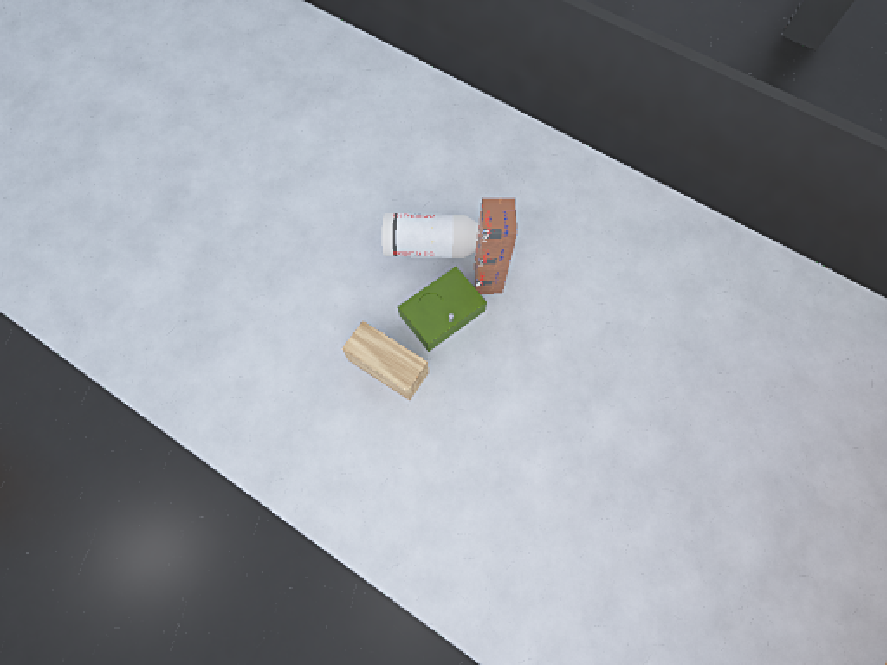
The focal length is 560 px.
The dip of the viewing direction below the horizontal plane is 70 degrees.
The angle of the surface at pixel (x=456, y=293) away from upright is 90 degrees.
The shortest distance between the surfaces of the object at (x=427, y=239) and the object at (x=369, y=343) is 119 mm.
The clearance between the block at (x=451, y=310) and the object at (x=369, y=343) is 27 mm.
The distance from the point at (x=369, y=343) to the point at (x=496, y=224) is 235 mm.
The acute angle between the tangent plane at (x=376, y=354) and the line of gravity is 90 degrees.
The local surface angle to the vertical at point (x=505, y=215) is 90 degrees.
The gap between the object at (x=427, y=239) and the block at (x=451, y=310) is 19 mm.
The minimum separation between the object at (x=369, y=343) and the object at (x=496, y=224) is 142 mm.
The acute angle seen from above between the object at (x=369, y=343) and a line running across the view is 33 degrees.
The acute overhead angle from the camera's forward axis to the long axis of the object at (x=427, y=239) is 88 degrees.
